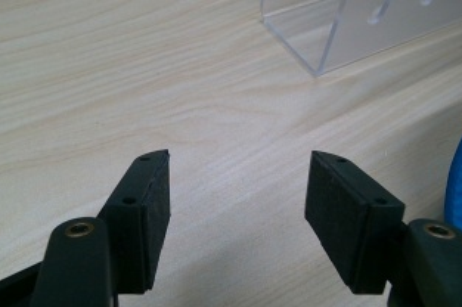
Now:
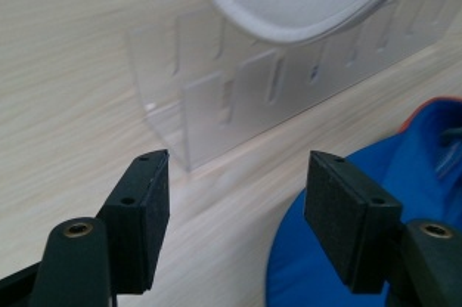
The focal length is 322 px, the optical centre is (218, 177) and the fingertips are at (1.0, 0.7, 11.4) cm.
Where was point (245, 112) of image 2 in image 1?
[398, 15]
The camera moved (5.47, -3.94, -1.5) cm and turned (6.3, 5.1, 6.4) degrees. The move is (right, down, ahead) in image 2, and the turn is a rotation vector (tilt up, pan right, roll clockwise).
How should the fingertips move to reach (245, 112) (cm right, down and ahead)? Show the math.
Match in image 1: (398, 15)
Lens distortion: small
Without the rotation = (398, 15) rotated by (-6.3, -5.1, -6.4) degrees = (339, 47)
Parallax in x = 339 - 245 = 94 px
Pixels from centre = 339 - 218 = 121 px
Depth = (focal length * move right - pixels from centre * move ahead) / parallax = (322 * 5.47 - 121 * (-1.5)) / 94 = (1761.34 - (-181.5)) / 94 = 1942.84 / 94 = 20.7 cm
Right of the camera = (x - centre x) * depth / focal length = (245 - 218) * 20.7 / 322 = 1.7 cm
Down from the camera = (y - centre y) * depth / focal length = (112 - 177) * 20.7 / 322 = -4.2 cm
Offset = (right, down, depth) - fingertips = (1.7, -4.2, 20.7) - (1.0, 0.7, 11.4) = (0.7, -4.9, 9.3) cm
Between the fingers? no
